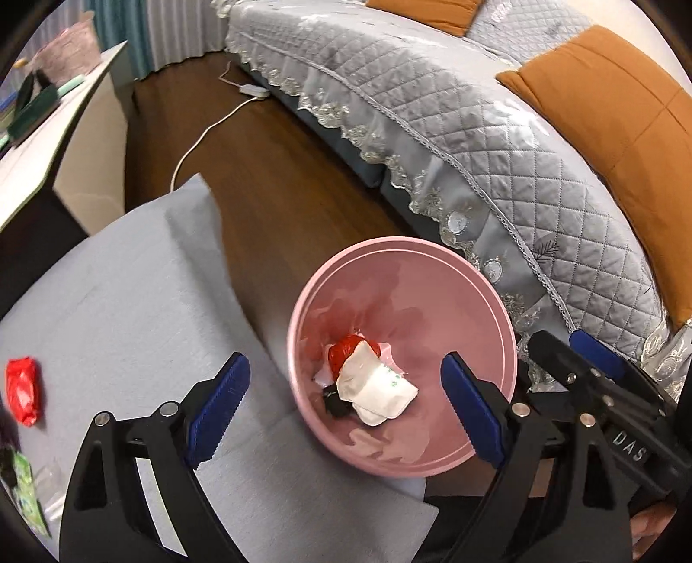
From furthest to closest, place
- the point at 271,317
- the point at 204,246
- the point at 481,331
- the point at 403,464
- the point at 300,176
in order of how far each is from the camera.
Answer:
the point at 300,176
the point at 271,317
the point at 481,331
the point at 204,246
the point at 403,464

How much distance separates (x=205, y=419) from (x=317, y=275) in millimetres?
190

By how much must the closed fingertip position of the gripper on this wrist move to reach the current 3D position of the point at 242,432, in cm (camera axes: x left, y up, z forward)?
(7.3, -7.0, 2.4)

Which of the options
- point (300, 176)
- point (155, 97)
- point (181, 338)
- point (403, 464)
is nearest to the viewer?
point (181, 338)

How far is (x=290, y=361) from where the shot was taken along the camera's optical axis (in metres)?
0.211

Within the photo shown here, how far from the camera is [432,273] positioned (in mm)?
322

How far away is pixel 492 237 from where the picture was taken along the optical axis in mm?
372

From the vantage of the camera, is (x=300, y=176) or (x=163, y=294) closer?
(x=163, y=294)

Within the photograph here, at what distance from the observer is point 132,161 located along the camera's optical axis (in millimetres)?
632

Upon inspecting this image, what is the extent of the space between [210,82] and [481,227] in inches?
54.76

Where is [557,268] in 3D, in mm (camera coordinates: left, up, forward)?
(-298, 20, 290)

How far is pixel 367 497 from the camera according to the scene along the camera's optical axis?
180 mm

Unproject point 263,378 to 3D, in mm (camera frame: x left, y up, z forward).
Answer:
(69, -80, 204)

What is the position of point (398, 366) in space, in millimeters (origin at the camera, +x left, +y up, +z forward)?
(-101, -163, 493)

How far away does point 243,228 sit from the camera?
1.919ft

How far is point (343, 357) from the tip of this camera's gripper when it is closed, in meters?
0.308

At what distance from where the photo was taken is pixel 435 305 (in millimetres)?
361

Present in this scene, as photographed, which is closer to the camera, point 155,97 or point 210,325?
point 210,325

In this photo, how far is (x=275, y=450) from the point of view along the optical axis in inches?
6.09

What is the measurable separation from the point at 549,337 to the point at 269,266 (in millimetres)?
526

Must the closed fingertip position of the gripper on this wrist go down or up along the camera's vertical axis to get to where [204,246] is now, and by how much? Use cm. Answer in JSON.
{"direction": "up", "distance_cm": 7.3}

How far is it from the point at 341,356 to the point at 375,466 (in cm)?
24.8

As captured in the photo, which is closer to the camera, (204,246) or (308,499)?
(308,499)

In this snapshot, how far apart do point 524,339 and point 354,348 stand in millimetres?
314

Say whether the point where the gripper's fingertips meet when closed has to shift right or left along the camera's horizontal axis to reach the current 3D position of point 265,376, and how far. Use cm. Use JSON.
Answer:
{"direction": "left", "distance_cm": 6.9}

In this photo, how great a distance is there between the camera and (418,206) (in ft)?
1.546

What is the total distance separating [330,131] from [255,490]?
0.715 meters
